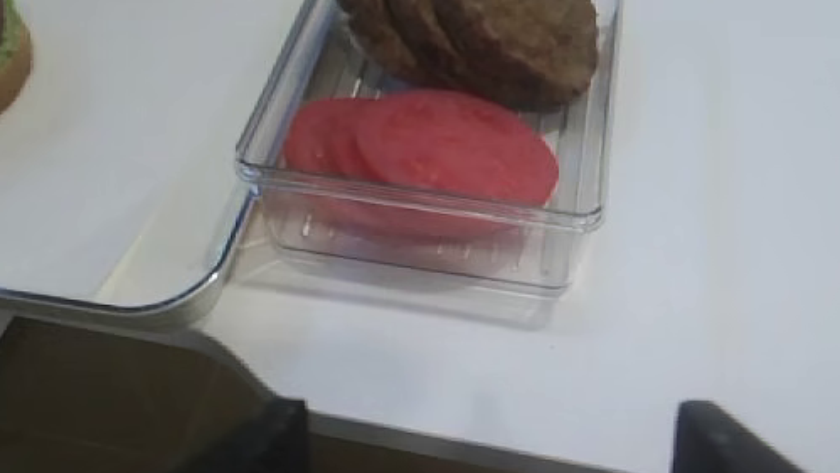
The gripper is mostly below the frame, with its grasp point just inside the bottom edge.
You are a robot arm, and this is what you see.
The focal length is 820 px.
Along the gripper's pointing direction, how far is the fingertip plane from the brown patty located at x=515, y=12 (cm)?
28.0
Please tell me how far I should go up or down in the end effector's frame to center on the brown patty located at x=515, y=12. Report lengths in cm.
up by 4.8
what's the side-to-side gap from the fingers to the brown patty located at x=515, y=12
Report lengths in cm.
right by 1.1
